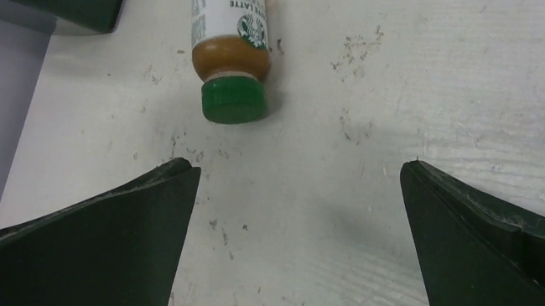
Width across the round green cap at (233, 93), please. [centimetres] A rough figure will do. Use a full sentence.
A gripper closing on the round green cap at (233, 93) needs an opening of about 4 centimetres.
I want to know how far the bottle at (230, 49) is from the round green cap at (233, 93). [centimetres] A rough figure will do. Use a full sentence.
The distance of the bottle at (230, 49) from the round green cap at (233, 93) is about 3 centimetres.
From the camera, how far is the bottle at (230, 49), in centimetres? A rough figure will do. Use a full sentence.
The bottle at (230, 49) is at a depth of 23 centimetres.
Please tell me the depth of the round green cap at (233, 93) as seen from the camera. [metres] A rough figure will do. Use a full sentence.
In this image, the depth of the round green cap at (233, 93) is roughly 0.22 metres.
